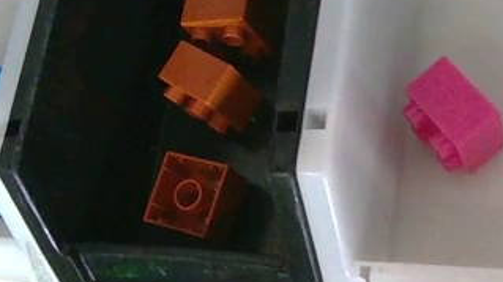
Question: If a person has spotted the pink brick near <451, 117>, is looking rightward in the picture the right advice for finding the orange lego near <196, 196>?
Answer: no

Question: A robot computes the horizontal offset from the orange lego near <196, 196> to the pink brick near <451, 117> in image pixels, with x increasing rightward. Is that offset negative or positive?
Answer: positive

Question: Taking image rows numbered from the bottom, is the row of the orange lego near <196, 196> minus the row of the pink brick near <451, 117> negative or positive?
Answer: negative

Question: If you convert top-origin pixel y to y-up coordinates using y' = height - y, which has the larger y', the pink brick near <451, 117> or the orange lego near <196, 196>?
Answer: the pink brick

